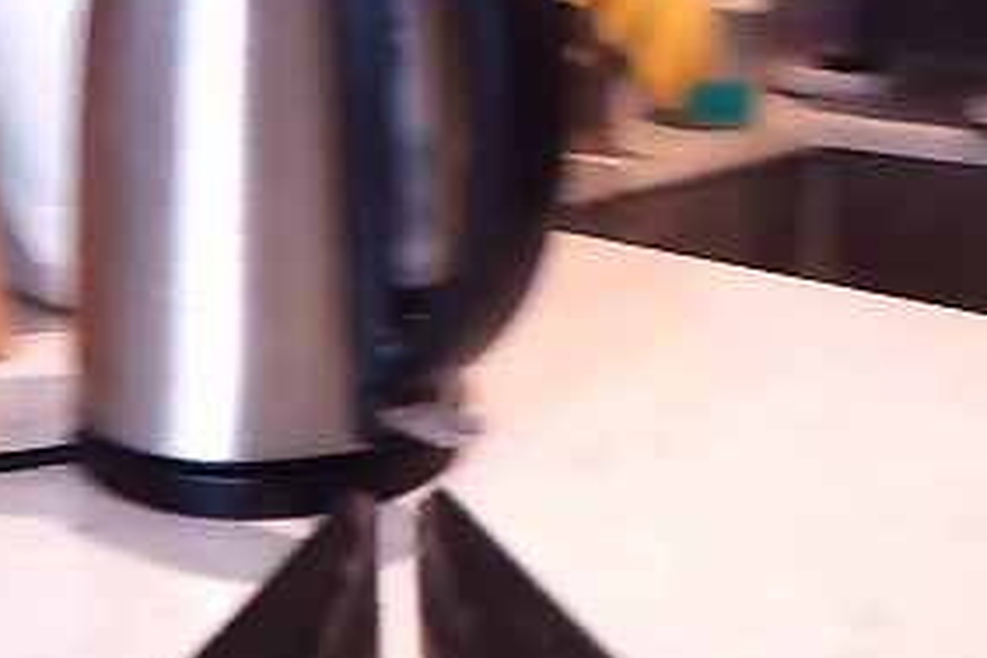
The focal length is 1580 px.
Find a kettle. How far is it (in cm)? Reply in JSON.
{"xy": [267, 355], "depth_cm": 53.4}
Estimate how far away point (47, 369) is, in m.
0.73
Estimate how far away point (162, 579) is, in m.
0.52
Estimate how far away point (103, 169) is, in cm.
54.3
